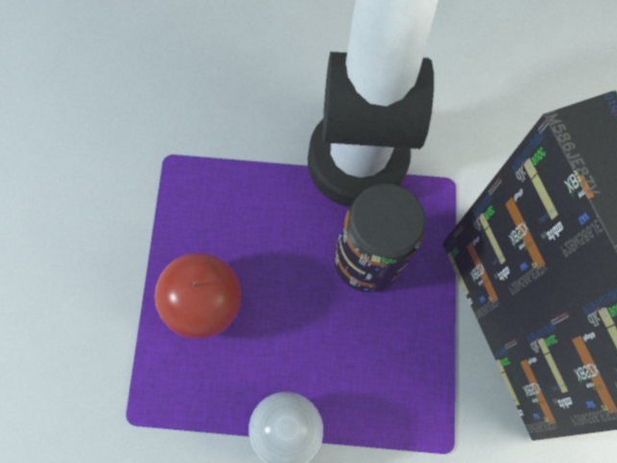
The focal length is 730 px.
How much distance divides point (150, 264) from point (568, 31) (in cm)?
53.8

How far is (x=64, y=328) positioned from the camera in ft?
2.33

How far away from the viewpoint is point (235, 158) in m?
0.78

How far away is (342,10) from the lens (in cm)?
84.5

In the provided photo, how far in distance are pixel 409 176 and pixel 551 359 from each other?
258mm

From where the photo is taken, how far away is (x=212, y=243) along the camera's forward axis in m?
0.74

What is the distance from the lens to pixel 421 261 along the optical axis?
752 mm

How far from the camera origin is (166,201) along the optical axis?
0.76 m

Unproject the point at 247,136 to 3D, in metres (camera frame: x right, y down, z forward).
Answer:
(-0.066, -0.102, 0.787)

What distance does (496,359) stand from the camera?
2.368 ft

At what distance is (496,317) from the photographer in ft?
2.25

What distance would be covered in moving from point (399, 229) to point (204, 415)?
0.26 metres

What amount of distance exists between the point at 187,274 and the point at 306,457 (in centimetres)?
19.2

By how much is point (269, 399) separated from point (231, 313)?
8.5cm

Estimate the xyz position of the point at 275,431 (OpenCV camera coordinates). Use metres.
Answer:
(-0.029, 0.171, 0.627)

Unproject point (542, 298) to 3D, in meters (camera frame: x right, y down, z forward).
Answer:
(0.182, 0.052, 0.583)

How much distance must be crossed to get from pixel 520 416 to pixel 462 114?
0.32m

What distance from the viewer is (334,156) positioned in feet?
2.42
